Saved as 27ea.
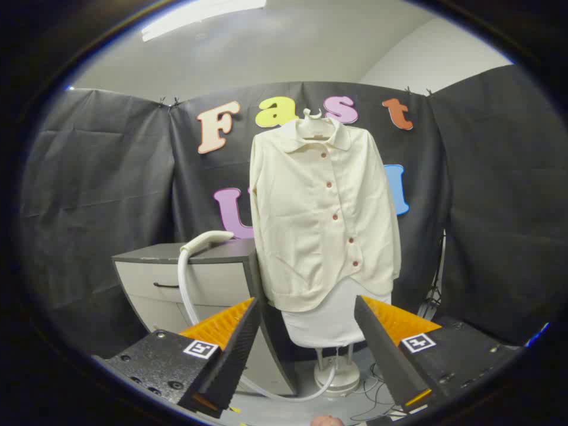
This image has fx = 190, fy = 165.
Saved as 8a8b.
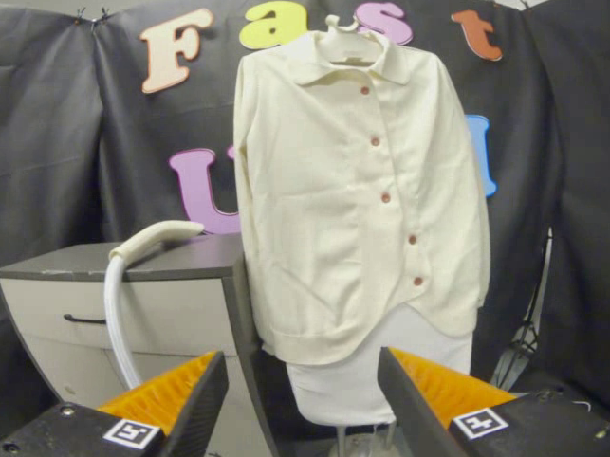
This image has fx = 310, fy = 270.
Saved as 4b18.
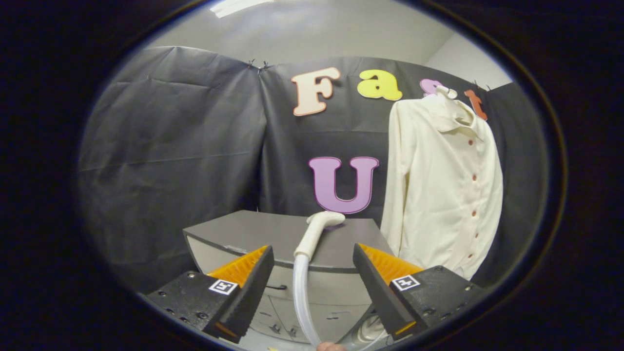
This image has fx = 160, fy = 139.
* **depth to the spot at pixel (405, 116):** 29.2cm
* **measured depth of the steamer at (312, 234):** 31.4cm
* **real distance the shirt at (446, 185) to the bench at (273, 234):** 43.6cm
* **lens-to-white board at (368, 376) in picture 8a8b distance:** 46.8cm
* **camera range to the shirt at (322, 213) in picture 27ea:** 50.8cm
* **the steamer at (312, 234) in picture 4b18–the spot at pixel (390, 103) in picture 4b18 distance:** 73.7cm
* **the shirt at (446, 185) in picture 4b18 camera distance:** 25.9cm
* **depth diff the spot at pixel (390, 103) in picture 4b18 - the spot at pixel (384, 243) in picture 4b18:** 30.1cm
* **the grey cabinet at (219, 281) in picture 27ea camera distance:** 44.5cm
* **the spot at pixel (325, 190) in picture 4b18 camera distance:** 74.9cm
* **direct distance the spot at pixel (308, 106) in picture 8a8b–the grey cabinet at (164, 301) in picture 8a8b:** 39.7cm
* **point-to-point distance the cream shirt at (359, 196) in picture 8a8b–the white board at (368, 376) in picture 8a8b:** 34.7cm
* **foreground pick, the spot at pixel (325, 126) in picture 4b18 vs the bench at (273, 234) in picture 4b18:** the bench at (273, 234) in picture 4b18
